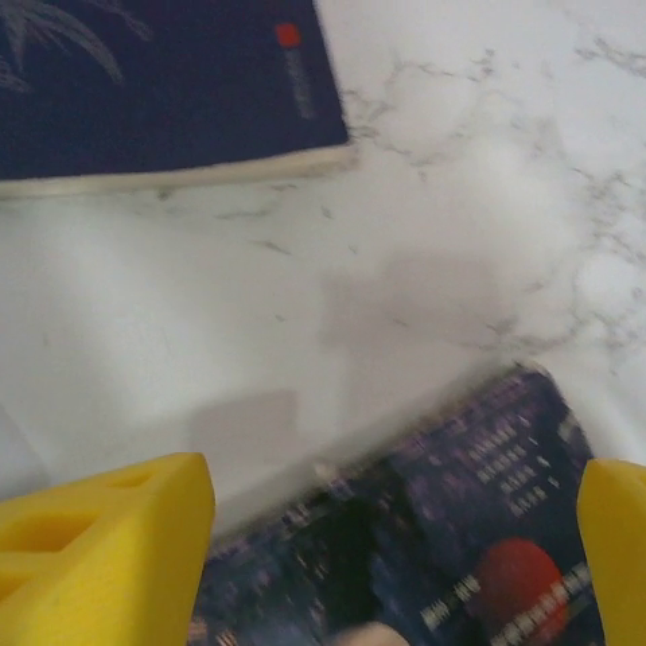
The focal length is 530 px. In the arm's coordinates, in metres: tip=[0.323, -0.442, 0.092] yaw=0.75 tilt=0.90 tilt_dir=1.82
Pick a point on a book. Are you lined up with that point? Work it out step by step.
Book: pixel (92, 94)
Where the gripper would land if lowered vertically: (267, 469)
Offset right in the image ~ -0.059 m
Offset up in the image ~ 0.096 m
Image right, in the arm's axes = (cos(yaw), sin(yaw)) = (cos(0.75), sin(0.75)) = (0.732, 0.682)
Image up, in the arm's axes = (-sin(yaw), cos(yaw)) = (-0.682, 0.732)
Move = offset right * image right + offset up * image up = -0.059 * (0.732, 0.682) + 0.096 * (-0.682, 0.732) = (-0.109, 0.030) m
Target = tip + move = (0.323, -0.442) + (-0.109, 0.030) = (0.214, -0.412) m
Length of the move = sqrt((-0.109)**2 + 0.030**2) = 0.113 m
Lined up (within 0.02 m)? 0.113 >= 0.02, so no
